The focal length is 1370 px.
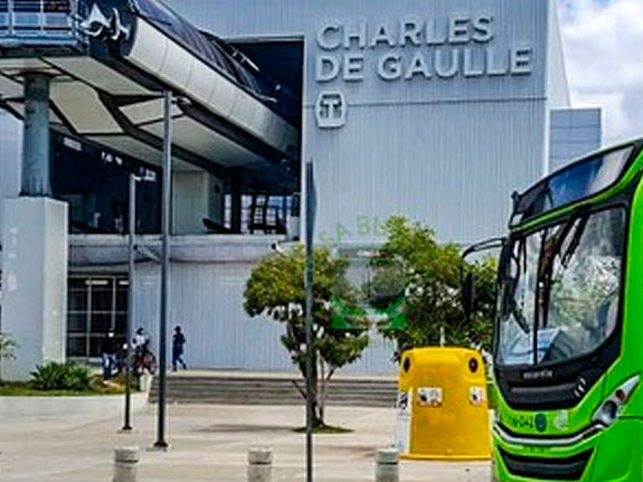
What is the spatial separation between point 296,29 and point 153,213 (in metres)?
10.6

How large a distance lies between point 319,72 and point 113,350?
518 inches

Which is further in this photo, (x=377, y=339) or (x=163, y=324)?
(x=377, y=339)

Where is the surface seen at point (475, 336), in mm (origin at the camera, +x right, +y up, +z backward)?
(3228, -1987, -28590)

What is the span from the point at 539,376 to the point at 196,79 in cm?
3347

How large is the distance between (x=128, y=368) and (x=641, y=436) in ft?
65.4

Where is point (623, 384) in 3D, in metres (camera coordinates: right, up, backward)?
(2.35, -1.11, -10.60)

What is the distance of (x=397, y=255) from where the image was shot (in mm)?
29011

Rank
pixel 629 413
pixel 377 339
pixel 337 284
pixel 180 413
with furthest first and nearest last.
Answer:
pixel 377 339 → pixel 180 413 → pixel 337 284 → pixel 629 413

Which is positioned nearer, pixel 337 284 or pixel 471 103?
pixel 337 284

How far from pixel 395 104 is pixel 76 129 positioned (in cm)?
1156

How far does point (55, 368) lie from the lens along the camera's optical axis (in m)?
36.6

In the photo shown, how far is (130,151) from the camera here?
52870 mm

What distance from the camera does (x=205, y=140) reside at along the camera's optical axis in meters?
51.2

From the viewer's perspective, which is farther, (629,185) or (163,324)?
(163,324)

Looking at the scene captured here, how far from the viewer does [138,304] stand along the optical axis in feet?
169

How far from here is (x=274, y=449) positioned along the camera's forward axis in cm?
2398

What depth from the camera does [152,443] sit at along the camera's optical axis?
83.2ft

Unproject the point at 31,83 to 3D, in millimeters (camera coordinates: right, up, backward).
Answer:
(-8592, 4684, -41023)

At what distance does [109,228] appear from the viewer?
184ft

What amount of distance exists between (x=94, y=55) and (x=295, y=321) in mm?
13195

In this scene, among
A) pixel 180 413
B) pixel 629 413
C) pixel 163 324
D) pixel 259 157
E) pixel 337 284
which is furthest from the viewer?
pixel 259 157

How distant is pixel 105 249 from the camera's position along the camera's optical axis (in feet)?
169
